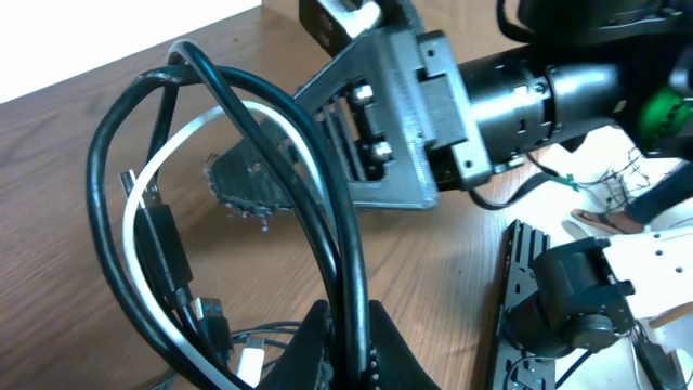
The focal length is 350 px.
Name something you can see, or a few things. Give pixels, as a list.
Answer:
- black cable (347,230)
- white cable (160,157)

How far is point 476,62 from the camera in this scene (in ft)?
0.559

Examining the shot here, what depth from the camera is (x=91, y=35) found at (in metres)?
0.563

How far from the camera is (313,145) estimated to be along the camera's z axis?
0.310ft

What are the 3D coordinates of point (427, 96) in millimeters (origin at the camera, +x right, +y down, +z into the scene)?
(29, -37, 131)

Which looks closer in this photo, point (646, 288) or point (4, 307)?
point (646, 288)

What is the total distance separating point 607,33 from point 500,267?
0.433m

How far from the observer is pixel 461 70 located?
0.539ft

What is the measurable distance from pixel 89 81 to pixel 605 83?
68.9 cm

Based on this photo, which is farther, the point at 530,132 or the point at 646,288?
the point at 646,288

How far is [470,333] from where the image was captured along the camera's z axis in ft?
1.430

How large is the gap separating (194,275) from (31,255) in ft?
0.541

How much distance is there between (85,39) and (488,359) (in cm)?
74.9

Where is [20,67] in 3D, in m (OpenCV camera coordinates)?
(-0.467, -0.181, 0.495)

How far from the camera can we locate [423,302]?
0.448 meters

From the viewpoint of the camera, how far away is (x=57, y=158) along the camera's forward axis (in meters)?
0.454

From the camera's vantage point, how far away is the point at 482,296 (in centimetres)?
47.9

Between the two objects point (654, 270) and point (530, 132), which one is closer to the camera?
point (530, 132)
